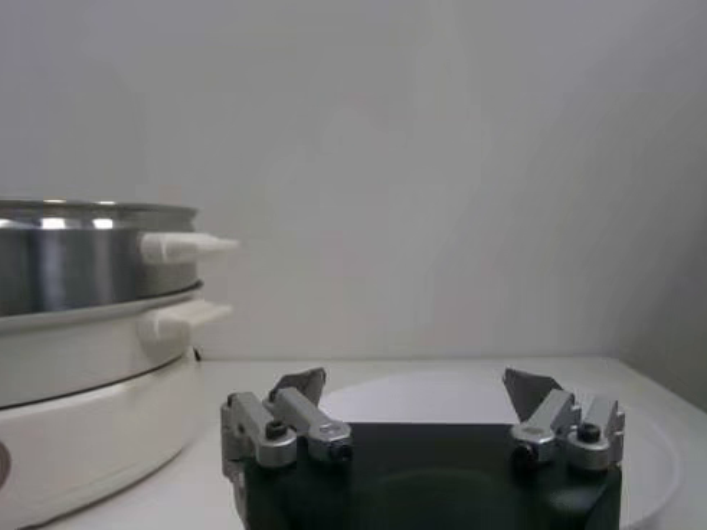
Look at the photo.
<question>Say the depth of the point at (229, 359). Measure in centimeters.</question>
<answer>75.7</answer>
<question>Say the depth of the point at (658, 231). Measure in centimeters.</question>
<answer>68.8</answer>
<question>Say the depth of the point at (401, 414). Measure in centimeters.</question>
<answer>48.7</answer>
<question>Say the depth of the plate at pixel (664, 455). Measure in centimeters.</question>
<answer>33.1</answer>
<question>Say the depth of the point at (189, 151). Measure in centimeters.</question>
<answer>72.9</answer>
